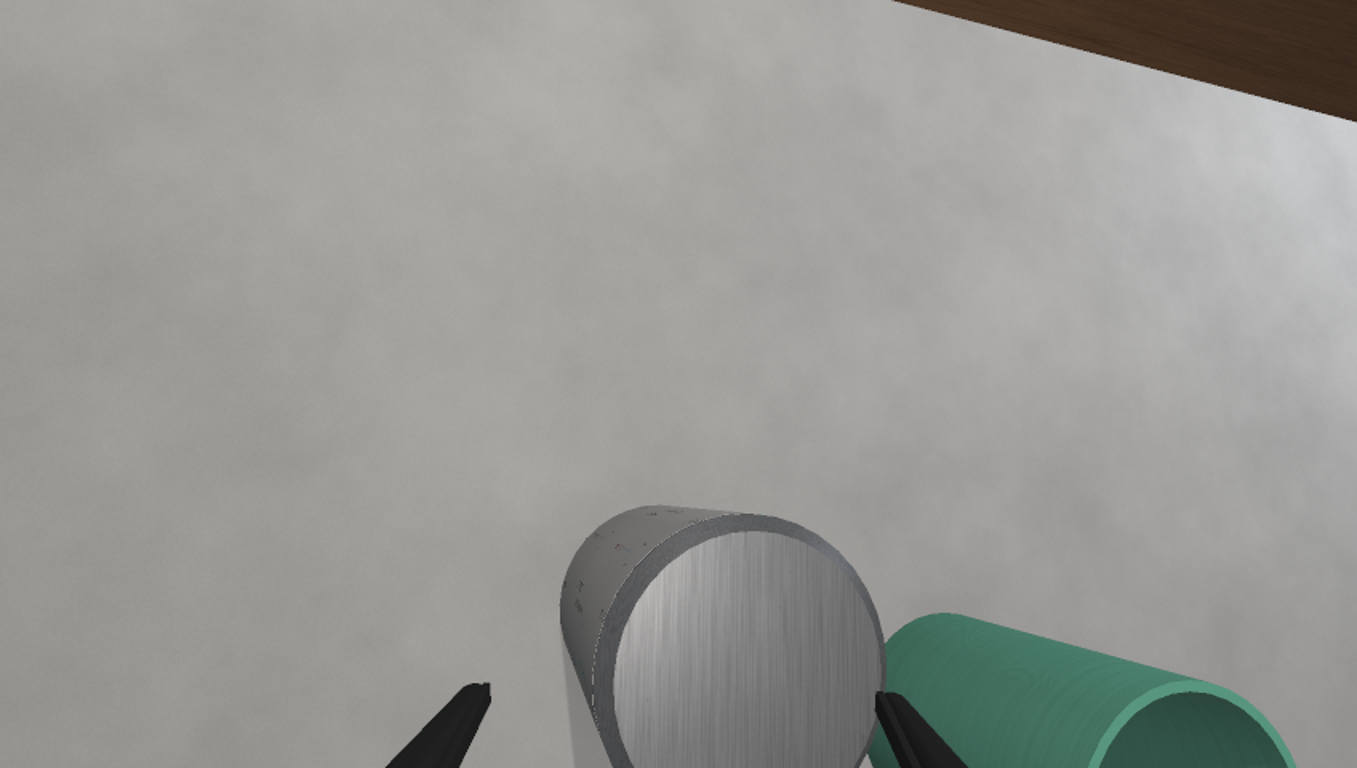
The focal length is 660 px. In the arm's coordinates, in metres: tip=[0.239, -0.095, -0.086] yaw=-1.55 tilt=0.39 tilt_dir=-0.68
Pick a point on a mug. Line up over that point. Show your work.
Mug: at (1064, 704)
Spot straight below the gripper: (679, 692)
Offset right in the image ≈ 0.121 m
Offset up in the image ≈ -0.015 m
Image right, in the arm's axes = (cos(yaw), sin(yaw)) = (cos(-1.55), sin(-1.55)) = (0.021, -1.000)
Image up, in the arm's axes = (-sin(yaw), cos(yaw)) = (1.000, 0.021)
Move = offset right · image right + offset up · image up = 0.121 · (0.021, -1.000) + (-0.015) · (1.000, 0.021) = (-0.012, -0.121) m
Goal = tip + move = (0.239, -0.095) + (-0.012, -0.121) = (0.227, -0.216) m
Length of the move = √((-0.012)² + (-0.121)²) = 0.122 m
Lined up before the move (within 0.02 m)? 0.122 ≥ 0.02, so no
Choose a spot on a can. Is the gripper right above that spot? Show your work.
Can: at (722, 642)
Spot straight below the gripper: (679, 692)
Offset right in the image ≈ 0.010 m
Offset up in the image ≈ 0.011 m
Image right, in the arm's axes = (cos(yaw), sin(yaw)) = (cos(-1.55), sin(-1.55)) = (0.021, -1.000)
Image up, in the arm's axes = (-sin(yaw), cos(yaw)) = (1.000, 0.021)
Move = offset right · image right + offset up · image up = 0.010 · (0.021, -1.000) + 0.011 · (1.000, 0.021) = (0.011, -0.010) m
Goal = tip + move = (0.239, -0.095) + (0.011, -0.010) = (0.250, -0.105) m
Length of the move = √(0.011² + (-0.010)²) = 0.015 m
Lined up (within 0.02 m)? 0.015 < 0.02, so yes
